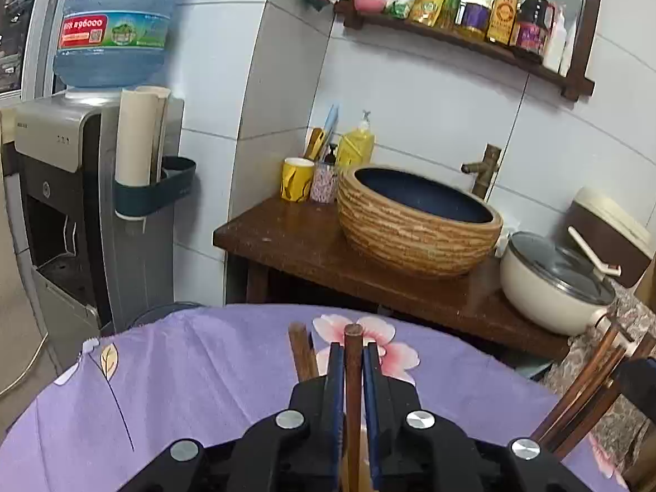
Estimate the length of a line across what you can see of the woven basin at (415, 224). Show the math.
Real size: about 34.2 cm
Opposite edges: (337, 198), (491, 250)
Apparent size = sqrt((491 - 337)^2 + (250 - 198)^2) = 163 px
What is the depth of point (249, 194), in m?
0.790
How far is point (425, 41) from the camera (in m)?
0.818
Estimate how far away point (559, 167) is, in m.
0.872
